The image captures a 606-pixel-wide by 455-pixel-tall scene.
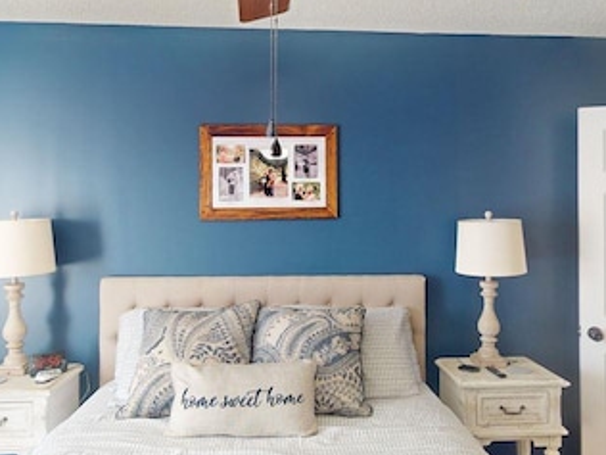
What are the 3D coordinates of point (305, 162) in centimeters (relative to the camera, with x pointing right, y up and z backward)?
(2, 33, -278)

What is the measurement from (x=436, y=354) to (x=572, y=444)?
2.87 ft

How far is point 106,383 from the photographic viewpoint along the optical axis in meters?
2.73

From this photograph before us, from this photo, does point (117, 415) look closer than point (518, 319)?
Yes

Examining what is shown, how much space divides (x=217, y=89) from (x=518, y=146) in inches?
61.8

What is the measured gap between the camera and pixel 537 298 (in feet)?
9.36

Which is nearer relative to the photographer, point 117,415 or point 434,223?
point 117,415

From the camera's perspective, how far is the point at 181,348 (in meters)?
2.22

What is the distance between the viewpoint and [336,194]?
278 centimetres

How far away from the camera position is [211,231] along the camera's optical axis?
279 centimetres

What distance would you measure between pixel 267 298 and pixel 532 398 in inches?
50.6

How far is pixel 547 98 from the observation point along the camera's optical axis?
283 centimetres

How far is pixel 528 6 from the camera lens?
2.43 m

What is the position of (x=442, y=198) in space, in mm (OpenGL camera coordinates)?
(715, 150, -2819)

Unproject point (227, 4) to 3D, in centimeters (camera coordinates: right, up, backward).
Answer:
(-34, 99, -244)

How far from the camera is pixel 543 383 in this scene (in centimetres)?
244

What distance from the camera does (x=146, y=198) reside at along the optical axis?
2.77m

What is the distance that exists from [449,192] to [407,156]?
0.29 m

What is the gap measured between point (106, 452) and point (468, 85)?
7.54 feet

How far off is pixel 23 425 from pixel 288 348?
1.16 meters

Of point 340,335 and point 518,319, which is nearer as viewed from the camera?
point 340,335
